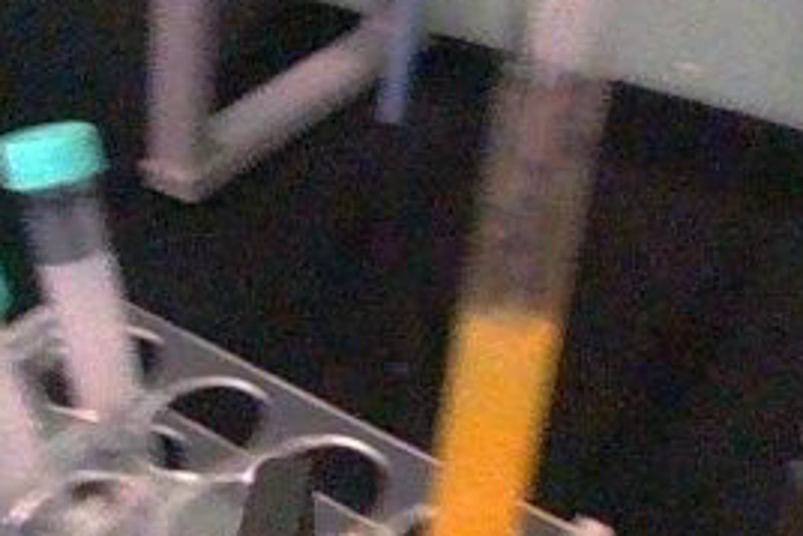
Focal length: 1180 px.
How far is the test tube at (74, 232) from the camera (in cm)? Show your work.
True span ≈ 7.0 cm
Edge pixels: (39, 126), (131, 402)
Span in the image = √((131 − 39)² + (402 − 126)²) = 291 px
Depth = focal length × true span / span in the image = 1180 × 7.0 / 291 = 28.4 cm
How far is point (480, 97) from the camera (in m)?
0.544
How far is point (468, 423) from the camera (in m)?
0.220
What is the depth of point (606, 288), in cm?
42.0
